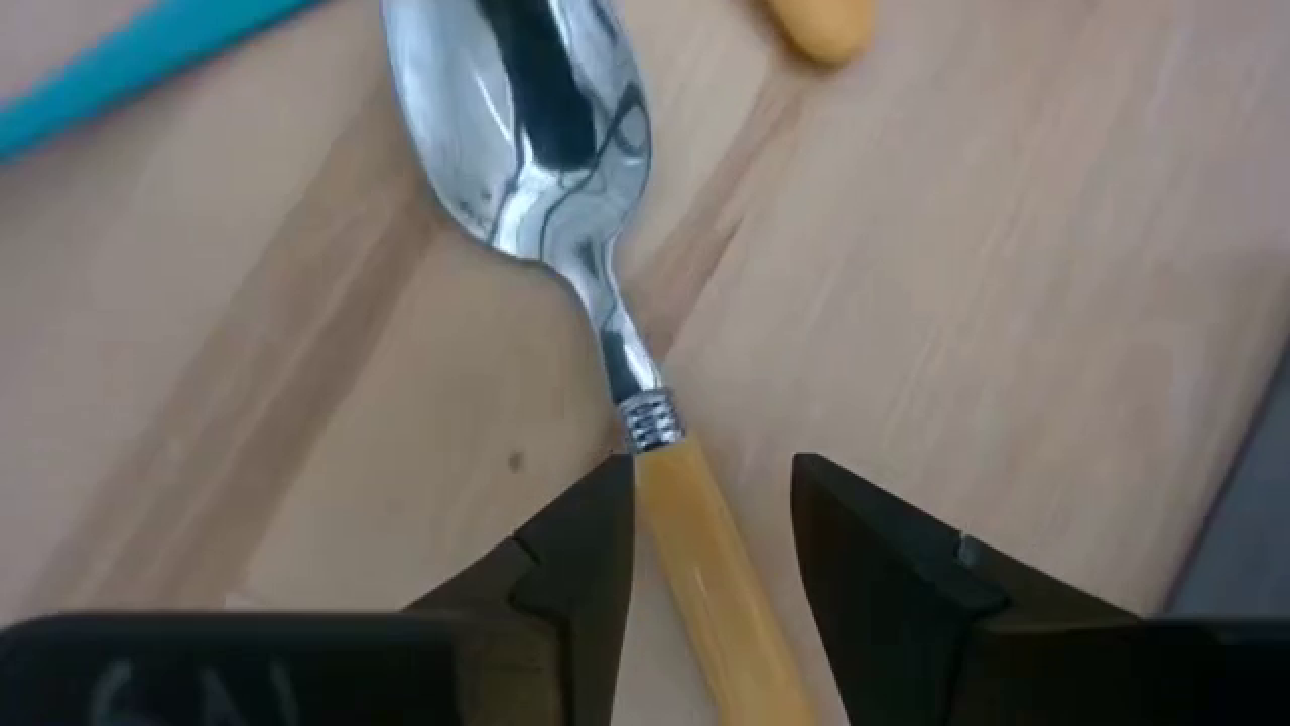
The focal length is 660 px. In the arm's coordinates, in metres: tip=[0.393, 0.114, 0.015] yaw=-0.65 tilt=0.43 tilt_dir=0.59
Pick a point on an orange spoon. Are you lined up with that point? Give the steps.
Orange spoon: pixel (605, 343)
Where the gripper would land: (698, 471)
Offset right in the image: about -0.018 m
Offset up in the image: about 0.023 m
Image right, in the arm's axes = (cos(yaw), sin(yaw)) = (cos(-0.65), sin(-0.65)) = (0.796, -0.605)
Image up, in the arm's axes = (-sin(yaw), cos(yaw)) = (0.605, 0.796)
Move = offset right * image right + offset up * image up = -0.018 * (0.796, -0.605) + 0.023 * (0.605, 0.796) = (0.000, 0.029) m
New position = tip + move = (0.393, 0.114) + (0.000, 0.029) = (0.393, 0.143) m
Length of the move = sqrt(0.000^2 + 0.029^2) = 0.029 m
Lined up (within 0.02 m)? 0.029 >= 0.02, so no
